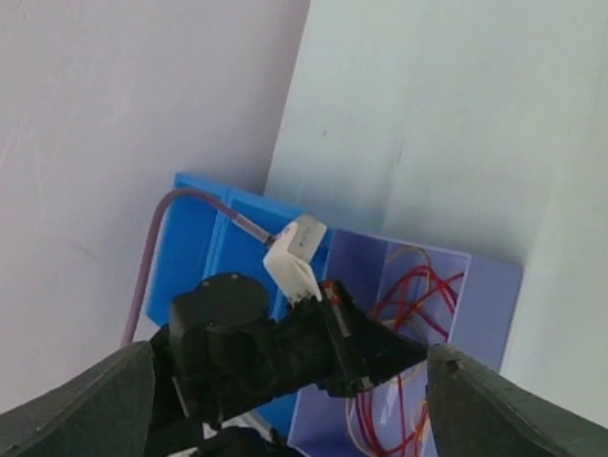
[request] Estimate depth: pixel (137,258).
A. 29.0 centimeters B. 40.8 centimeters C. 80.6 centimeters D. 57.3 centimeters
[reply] C
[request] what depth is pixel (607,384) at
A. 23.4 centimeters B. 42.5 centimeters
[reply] B
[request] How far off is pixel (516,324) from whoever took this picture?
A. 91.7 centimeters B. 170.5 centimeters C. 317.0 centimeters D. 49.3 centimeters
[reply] D
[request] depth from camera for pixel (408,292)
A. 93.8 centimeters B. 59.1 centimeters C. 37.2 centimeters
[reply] B
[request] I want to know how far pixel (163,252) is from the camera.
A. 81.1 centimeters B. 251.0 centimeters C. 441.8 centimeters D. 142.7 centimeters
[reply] A
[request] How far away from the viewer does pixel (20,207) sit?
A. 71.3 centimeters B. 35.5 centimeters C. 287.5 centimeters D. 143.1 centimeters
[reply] A
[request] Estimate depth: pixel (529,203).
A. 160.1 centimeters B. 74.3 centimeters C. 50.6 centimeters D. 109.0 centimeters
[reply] C
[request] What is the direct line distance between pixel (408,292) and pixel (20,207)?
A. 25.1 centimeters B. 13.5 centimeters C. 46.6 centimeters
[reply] C
